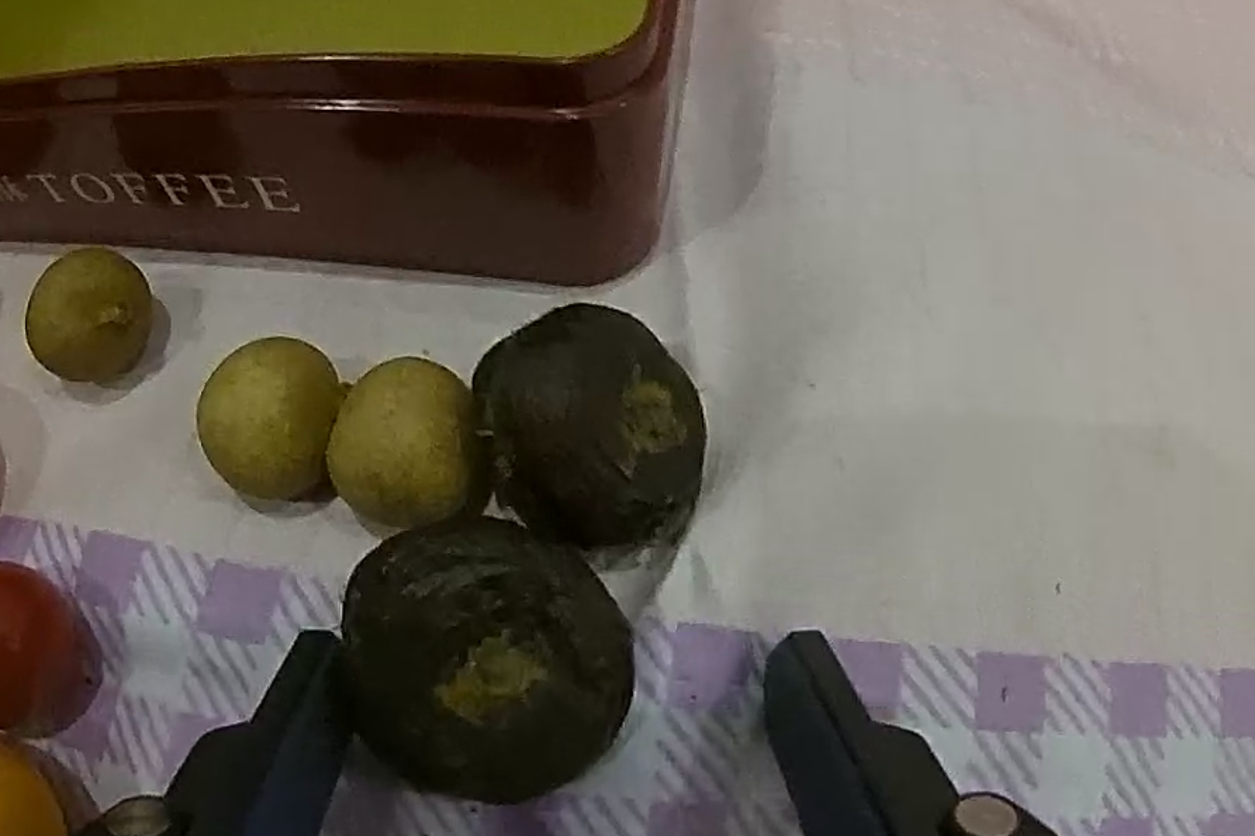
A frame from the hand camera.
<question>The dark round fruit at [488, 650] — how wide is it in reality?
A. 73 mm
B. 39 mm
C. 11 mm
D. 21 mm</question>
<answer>B</answer>
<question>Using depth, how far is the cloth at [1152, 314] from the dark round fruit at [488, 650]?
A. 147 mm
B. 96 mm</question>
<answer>A</answer>
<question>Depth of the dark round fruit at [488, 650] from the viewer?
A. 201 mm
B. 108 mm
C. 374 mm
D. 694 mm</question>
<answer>B</answer>
